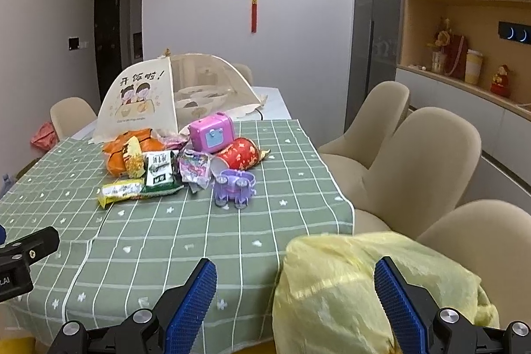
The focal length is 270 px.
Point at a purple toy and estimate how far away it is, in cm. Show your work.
Location: (233, 185)
Endpoints: (213, 186), (254, 191)
Size in pixels = √((254 - 213)² + (191 - 186)²) = 41 px
Real size ≈ 6.9 cm
Depth = focal length · real size / size in pixels = 270 · 6.9 / 41 = 45.4 cm
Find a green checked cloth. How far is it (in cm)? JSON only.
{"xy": [119, 255], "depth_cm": 32.3}
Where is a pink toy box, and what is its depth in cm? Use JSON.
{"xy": [211, 133], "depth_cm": 58.1}
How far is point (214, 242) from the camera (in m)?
0.366
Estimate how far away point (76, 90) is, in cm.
218.5
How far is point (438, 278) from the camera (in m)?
0.252
